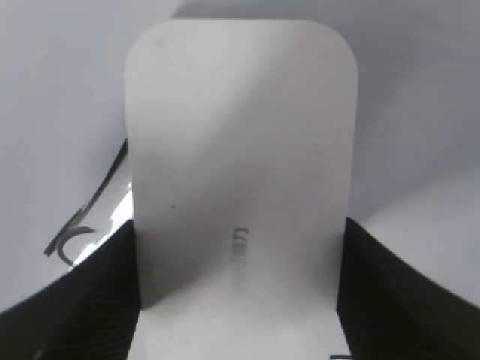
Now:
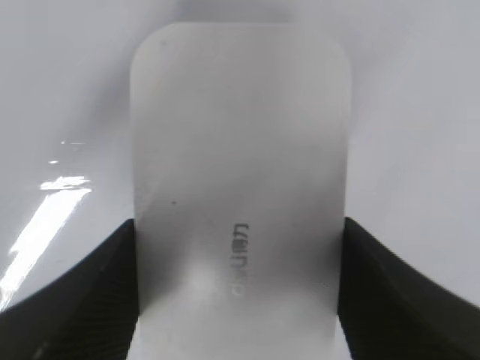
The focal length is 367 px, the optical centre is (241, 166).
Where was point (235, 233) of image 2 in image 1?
moved
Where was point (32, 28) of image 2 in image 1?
out of view
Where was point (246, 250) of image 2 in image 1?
moved
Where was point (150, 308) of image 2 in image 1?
moved
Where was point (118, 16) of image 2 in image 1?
out of view
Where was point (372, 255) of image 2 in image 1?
on the gripper
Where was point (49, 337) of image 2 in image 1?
on the gripper
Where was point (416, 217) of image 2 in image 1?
out of view
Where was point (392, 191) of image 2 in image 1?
out of view
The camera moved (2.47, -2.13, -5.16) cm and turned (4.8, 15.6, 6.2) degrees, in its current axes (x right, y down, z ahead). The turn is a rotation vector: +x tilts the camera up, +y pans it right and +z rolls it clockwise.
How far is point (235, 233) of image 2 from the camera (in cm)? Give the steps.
In image 1: it moved, so can't triangulate
Estimated depth ≈ 10.4 cm
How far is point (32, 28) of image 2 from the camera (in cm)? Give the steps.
In image 1: out of view, so can't triangulate
Estimated depth ≈ 15.8 cm
